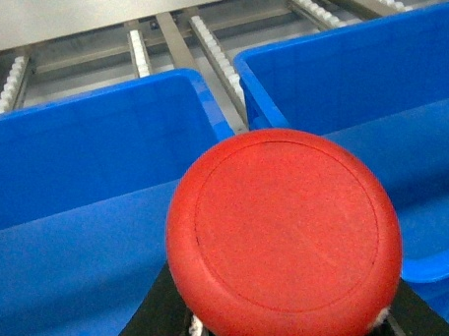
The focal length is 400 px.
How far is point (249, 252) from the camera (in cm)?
6.0
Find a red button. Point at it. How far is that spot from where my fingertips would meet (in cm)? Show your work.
Where the fingertips would meet: at (261, 223), depth ~ 10.0 cm
Red button: at (285, 245), depth ~ 6.0 cm
Ahead = object depth - fingertip depth = 6.0 - 10.0 = -4.0 cm
Right of the fingertips ~ 0.0 cm
Down from the fingertips ~ -0.6 cm
Total distance = sqrt(ahead**2 + right**2 + down**2) = sqrt((-4.0)**2 + 0.0**2 + (-0.6)**2) = 4.0 cm
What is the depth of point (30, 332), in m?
0.40
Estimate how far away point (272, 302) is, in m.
0.06
